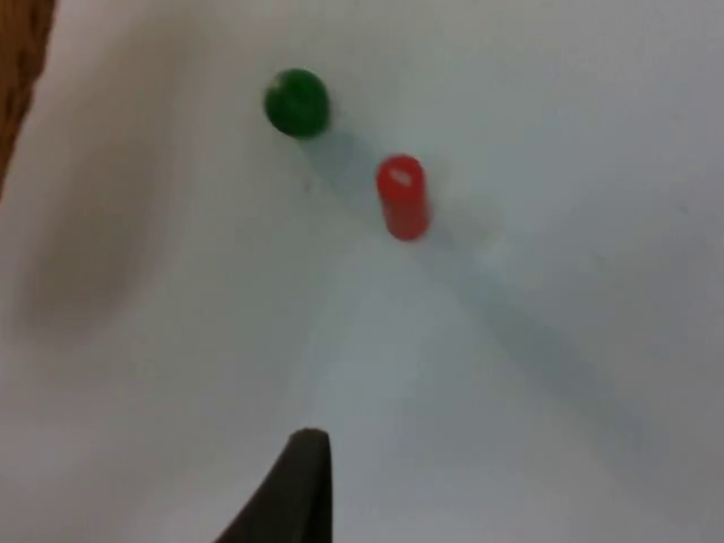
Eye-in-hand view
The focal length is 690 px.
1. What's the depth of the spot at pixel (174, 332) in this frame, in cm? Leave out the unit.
44.9
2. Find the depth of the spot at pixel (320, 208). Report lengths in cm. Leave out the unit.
46.5
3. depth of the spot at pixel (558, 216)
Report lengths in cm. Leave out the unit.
44.3
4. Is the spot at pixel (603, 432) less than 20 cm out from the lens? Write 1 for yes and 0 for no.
0
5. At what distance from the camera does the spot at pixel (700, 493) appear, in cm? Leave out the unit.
38.3
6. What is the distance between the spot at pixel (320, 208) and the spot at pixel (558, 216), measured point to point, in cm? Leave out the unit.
15.5
